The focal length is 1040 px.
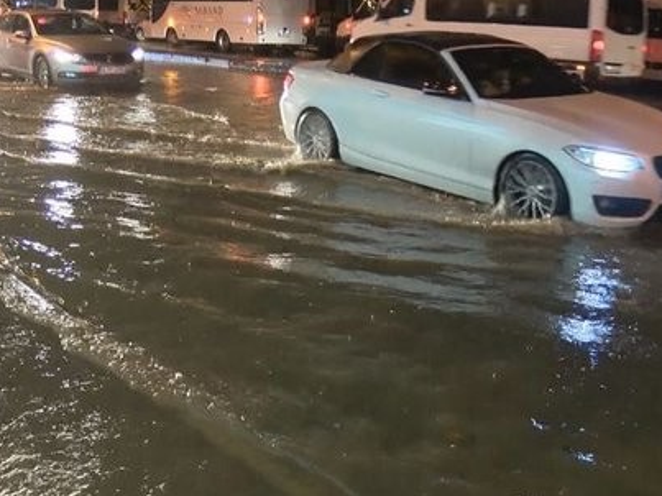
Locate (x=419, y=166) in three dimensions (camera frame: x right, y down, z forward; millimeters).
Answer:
(789, -723, 9186)

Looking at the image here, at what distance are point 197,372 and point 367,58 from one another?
5.44 meters

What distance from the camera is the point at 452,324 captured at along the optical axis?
5984 millimetres

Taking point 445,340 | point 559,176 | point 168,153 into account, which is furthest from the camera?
point 168,153

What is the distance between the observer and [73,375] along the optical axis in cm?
520

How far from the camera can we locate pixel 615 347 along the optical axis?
5652mm

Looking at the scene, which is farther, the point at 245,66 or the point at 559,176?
the point at 245,66

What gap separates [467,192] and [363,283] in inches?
90.8

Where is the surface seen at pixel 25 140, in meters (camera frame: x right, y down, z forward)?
(-3.70, -1.31, 12.78)

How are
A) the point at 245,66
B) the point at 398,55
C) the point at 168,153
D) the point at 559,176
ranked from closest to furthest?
the point at 559,176 < the point at 398,55 < the point at 168,153 < the point at 245,66

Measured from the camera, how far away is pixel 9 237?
7.91 metres

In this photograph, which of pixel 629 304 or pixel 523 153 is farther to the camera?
pixel 523 153

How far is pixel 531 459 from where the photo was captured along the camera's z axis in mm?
4320

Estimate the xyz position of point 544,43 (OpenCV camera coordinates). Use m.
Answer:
(4.01, -3.84, 19.24)

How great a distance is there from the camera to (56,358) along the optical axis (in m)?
5.41

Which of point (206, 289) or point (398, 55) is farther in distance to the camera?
point (398, 55)

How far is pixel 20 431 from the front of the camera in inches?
181

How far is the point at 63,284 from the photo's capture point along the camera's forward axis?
22.0 feet

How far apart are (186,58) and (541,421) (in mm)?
25391

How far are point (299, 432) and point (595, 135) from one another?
13.9ft

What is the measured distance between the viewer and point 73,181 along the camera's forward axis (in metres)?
10.2

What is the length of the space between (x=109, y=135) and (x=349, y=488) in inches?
395

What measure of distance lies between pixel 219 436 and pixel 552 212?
173 inches
